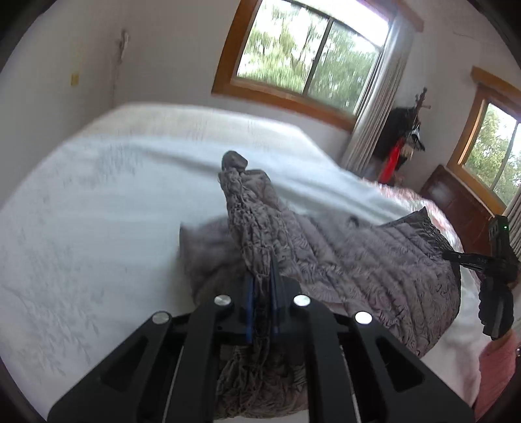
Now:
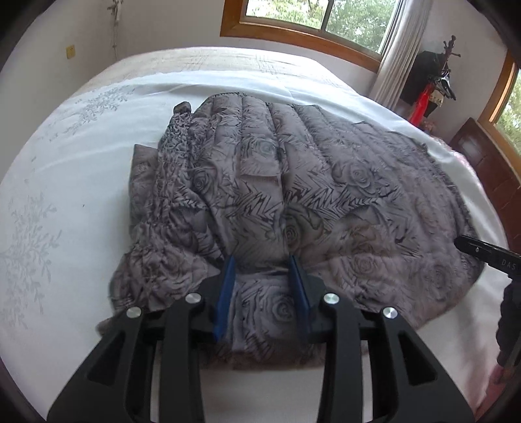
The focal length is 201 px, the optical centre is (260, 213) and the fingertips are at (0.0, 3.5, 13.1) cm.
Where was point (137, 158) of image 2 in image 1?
[186, 236]
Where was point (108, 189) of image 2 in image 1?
[150, 258]
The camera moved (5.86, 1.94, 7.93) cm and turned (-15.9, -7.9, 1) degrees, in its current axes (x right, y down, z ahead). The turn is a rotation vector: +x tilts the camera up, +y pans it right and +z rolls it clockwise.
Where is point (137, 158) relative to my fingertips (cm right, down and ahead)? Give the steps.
Same point in image 1: (186, 236)
Lens distortion: too large to triangulate
Depth ≈ 15.0 cm
Right of the camera ≈ -11.1 cm
Down from the camera ≈ -5.0 cm
Offset = (right, down, depth) - fingertips = (-11.1, -5.0, 15.0) - (0.0, 3.5, 13.1) = (-11.1, -8.5, 1.9) cm
Between the fingers? no
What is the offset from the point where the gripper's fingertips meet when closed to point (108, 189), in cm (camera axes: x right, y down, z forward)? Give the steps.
Same point in image 1: (150, 258)
Lens distortion: too large to triangulate
Depth ≈ 17.0 cm
Right of the camera ≈ -16.6 cm
Down from the camera ≈ -2.6 cm
Offset = (right, down, depth) - fingertips = (-16.6, -2.6, 17.0) - (0.0, 3.5, 13.1) = (-16.6, -6.1, 3.9) cm
Between the fingers? no
